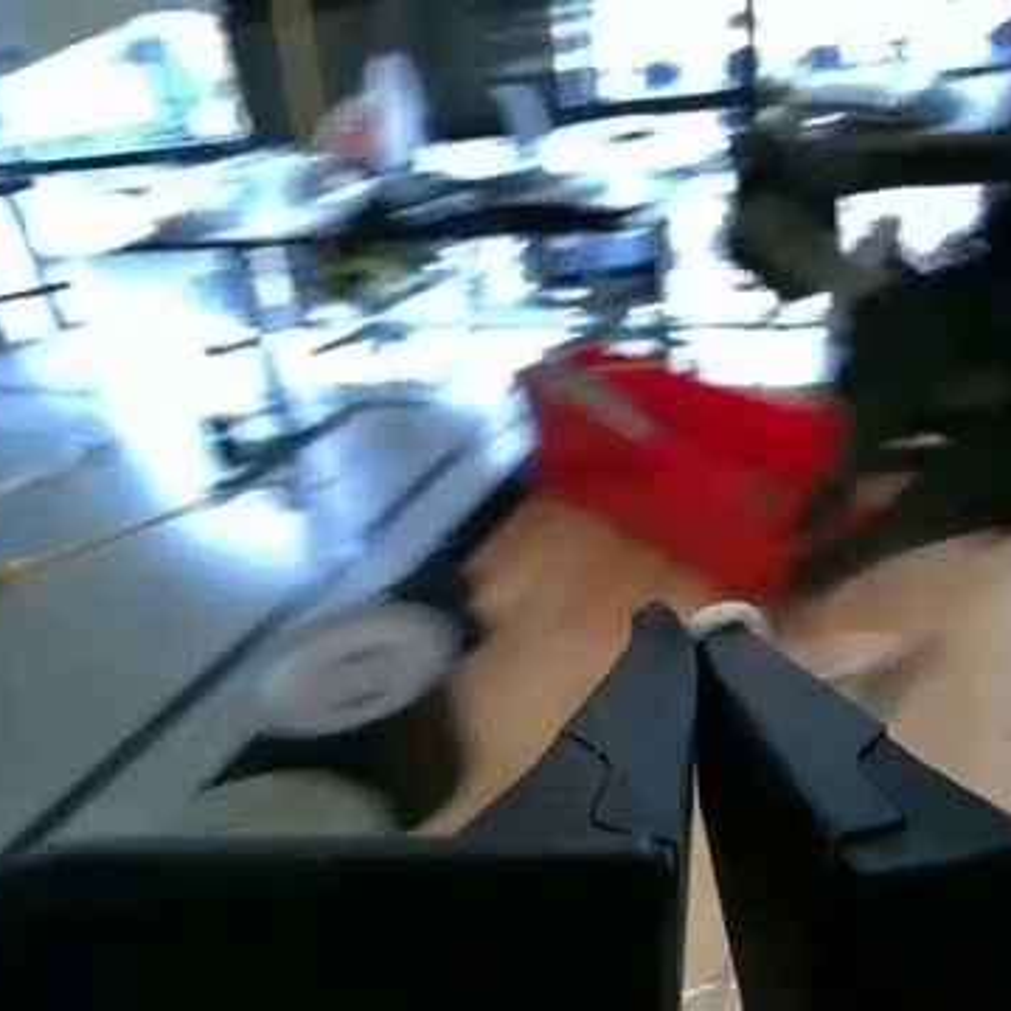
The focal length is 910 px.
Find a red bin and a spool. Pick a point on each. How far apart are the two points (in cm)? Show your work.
Red bin: at (703, 481), depth ≈ 56.7 cm
Spool: at (352, 703), depth ≈ 43.8 cm
Offset across the image ≈ 21.6 cm
Depth offset = 56.7 − 43.8 = 12.9 cm
Straight-line distance = √(offset across the image² + depth offset²) = √(21.6² + 12.9²) = 25.2 cm
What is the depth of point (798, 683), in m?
0.084
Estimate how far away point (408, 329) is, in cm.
360.2
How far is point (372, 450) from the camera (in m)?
3.060
